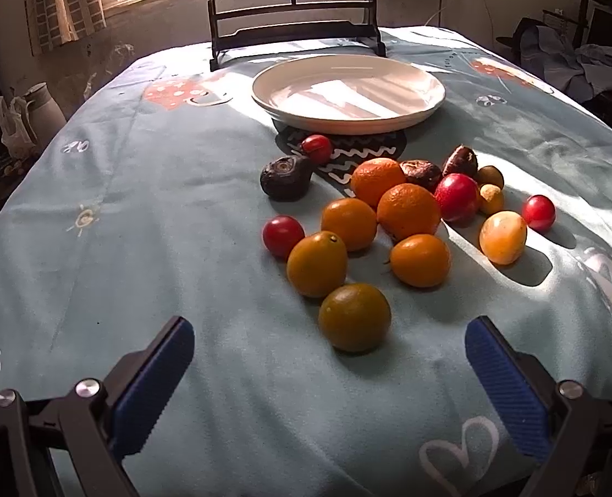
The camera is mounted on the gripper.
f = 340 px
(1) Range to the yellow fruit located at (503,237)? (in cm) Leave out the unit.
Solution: 20.6
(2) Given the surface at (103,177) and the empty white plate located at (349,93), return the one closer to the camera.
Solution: surface at (103,177)
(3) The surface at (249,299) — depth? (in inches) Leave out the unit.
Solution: 8.6
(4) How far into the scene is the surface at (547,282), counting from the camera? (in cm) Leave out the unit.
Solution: 19.3
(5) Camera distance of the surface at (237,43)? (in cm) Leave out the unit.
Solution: 60.3
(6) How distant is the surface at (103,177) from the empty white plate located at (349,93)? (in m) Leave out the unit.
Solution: 0.337
